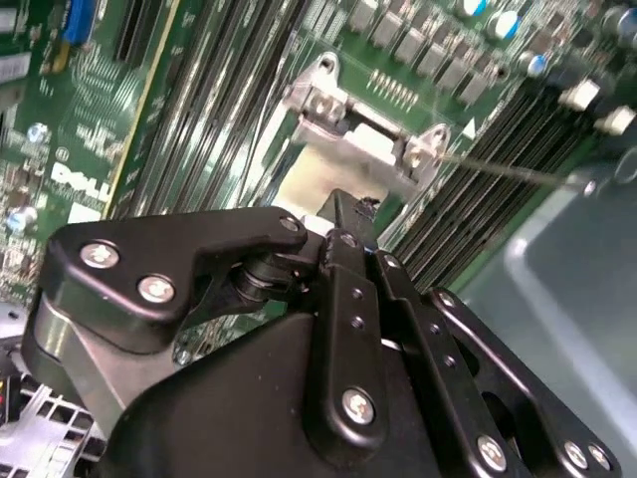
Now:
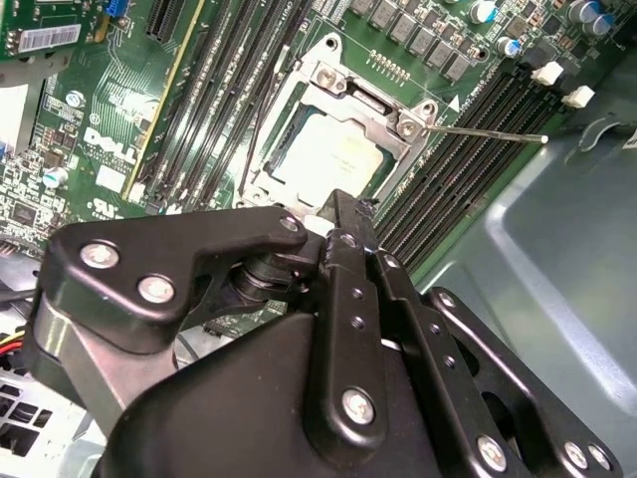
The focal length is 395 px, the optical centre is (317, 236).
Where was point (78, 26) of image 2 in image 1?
[26, 57]
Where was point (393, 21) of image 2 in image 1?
[397, 39]
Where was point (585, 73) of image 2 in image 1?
[622, 90]
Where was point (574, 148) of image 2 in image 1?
[608, 178]
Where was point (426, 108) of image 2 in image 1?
[437, 134]
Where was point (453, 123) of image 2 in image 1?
[468, 151]
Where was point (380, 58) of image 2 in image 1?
[383, 80]
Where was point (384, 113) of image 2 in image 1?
[389, 141]
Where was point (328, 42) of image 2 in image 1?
[323, 63]
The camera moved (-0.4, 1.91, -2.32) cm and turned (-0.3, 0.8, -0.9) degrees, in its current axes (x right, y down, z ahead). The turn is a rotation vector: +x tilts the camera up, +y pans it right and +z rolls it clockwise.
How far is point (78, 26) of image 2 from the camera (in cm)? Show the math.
Same point in image 1: (26, 57)
Lens distortion: small
Corrected for the turn = (26, 57) rotated by (0.3, -0.8, 0.9) degrees = (20, 48)
Parallax in x = 20 - 78 = -58 px
Pixels from centre = 20 - 317 = -297 px
Depth = (focal length * move right - pixels from centre * move ahead) / parallax = (395 * (-0.4) - (-297) * (-2.32)) / (-58) = (-158 - 689.04) / (-58) = -847.04 / (-58) = 14.6 cm
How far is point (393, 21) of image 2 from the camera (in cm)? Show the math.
Same point in image 1: (397, 39)
Lens distortion: small
Corrected for the turn = (397, 39) rotated by (0.3, -0.8, 0.9) degrees = (395, 38)
Parallax in y = 38 - 21 = 17 px
Pixels from centre = 38 - 236 = -198 px
Depth = (focal length * move down - pixels from centre * move ahead) / parallax = (395 * 1.91 - (-198) * (-2.32)) / 17 = (754.45 - 459.36) / 17 = 295.09 / 17 = 17.4 cm
